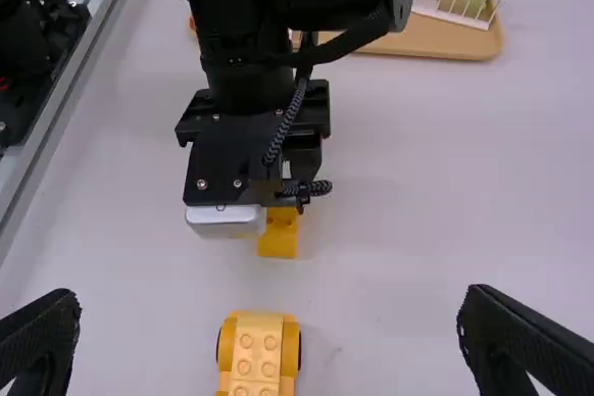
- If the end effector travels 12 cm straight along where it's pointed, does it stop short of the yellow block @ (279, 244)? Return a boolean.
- true
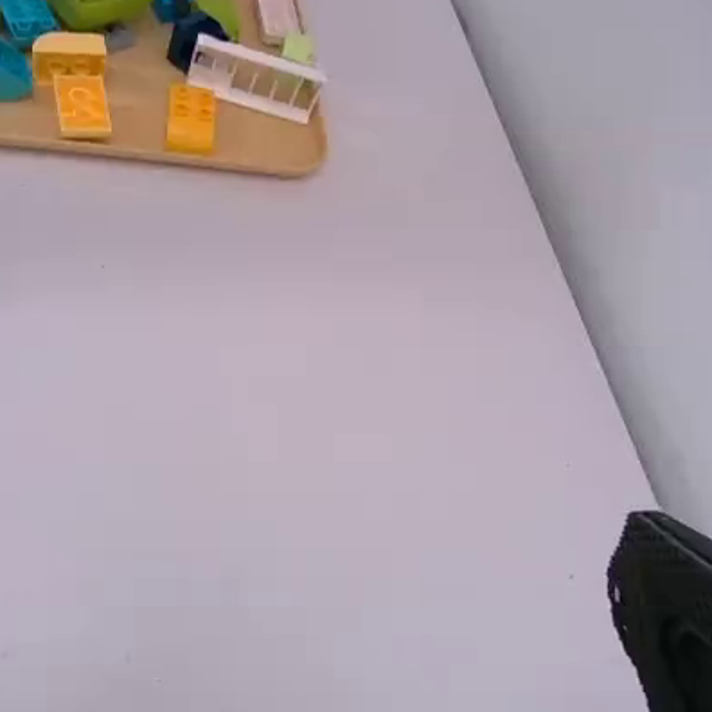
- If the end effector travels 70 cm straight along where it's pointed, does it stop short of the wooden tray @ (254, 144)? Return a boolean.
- false
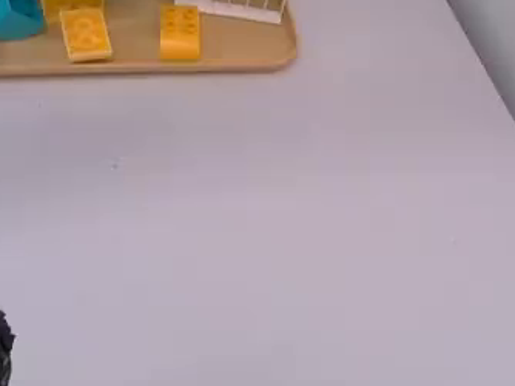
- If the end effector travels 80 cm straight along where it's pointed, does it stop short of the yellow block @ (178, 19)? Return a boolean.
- false
